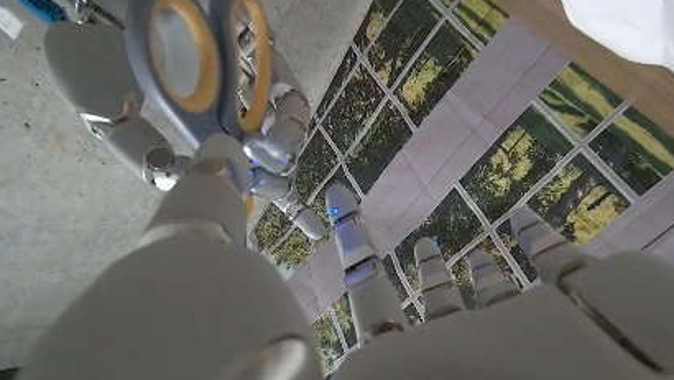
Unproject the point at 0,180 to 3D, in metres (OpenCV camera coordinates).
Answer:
(-0.673, -0.012, 0.877)

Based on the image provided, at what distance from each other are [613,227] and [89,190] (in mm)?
1111

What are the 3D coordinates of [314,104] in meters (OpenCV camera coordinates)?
(-0.054, -0.222, 1.093)

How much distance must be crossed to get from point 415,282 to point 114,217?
0.814m

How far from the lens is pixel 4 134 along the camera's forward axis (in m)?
0.825

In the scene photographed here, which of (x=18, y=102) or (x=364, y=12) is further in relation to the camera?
(x=364, y=12)

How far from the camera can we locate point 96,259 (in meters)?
1.123

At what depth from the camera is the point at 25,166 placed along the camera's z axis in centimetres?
88.4

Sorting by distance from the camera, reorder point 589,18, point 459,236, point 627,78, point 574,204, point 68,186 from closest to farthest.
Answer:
point 589,18 < point 627,78 < point 574,204 < point 459,236 < point 68,186

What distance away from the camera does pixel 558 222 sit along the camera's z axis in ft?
1.837

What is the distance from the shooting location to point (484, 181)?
67.0cm

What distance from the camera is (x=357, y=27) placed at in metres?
1.011

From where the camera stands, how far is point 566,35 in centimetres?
50.1

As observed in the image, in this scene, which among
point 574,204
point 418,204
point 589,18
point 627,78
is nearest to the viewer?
point 589,18

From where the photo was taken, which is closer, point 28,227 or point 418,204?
point 418,204

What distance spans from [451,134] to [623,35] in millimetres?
477

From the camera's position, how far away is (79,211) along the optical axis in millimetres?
1008

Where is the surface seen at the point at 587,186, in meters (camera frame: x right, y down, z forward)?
(0.408, -0.006, 0.538)

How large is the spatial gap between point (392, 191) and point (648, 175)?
484 mm

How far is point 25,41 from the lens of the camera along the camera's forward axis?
75.0 cm

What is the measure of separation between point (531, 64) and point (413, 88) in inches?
10.32

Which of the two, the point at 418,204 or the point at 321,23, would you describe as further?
the point at 321,23

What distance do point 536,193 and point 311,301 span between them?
580 millimetres
